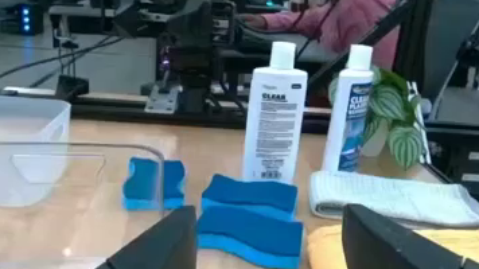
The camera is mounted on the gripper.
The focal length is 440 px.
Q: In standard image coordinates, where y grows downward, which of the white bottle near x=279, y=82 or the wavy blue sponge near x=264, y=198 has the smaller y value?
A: the white bottle
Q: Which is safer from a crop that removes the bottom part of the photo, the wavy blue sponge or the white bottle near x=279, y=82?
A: the white bottle
